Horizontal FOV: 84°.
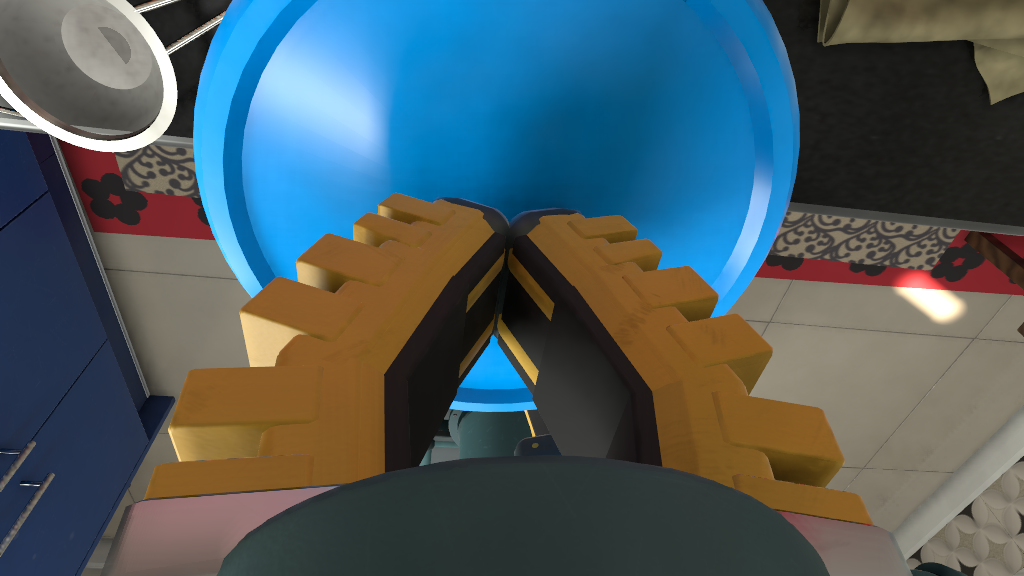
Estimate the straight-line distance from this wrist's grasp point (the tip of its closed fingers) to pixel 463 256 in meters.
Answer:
0.020

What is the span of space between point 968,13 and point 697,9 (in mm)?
198

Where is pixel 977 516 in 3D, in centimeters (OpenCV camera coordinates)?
(153.6, 75.4, 189.2)

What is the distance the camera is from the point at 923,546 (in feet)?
6.846

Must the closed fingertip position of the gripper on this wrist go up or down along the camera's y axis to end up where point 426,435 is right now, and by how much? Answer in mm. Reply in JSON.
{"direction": "down", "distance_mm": 24}

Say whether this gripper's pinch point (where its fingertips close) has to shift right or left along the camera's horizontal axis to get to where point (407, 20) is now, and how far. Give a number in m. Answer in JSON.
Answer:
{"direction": "left", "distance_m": 0.017}

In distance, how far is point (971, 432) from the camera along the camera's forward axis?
184.5 centimetres

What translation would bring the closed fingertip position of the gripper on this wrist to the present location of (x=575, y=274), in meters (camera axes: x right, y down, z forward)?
(0.013, -0.003, -0.018)

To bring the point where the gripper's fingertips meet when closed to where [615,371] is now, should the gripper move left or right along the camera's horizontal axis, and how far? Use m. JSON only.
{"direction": "right", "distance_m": 0.017}

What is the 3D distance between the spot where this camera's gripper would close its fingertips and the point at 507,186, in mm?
27

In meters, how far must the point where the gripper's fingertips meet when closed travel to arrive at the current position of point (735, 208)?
0.062

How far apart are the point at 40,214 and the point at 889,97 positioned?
1.251m

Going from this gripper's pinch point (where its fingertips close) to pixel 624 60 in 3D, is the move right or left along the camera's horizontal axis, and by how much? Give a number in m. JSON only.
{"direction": "right", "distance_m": 0.025}

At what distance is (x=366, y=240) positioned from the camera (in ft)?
0.335

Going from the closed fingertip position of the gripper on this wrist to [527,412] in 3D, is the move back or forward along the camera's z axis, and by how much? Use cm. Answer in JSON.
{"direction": "forward", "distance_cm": 13.5}

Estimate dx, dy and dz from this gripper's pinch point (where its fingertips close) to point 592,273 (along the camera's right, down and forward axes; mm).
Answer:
(16, -4, -19)

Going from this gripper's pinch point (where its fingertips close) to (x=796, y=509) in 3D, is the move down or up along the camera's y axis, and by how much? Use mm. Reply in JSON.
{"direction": "down", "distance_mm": 24}

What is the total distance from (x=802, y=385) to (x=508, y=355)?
1785 millimetres

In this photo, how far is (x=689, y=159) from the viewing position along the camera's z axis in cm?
12.8

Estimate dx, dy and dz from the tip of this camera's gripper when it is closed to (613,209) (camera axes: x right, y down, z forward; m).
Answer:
(0.026, -0.020, 0.017)
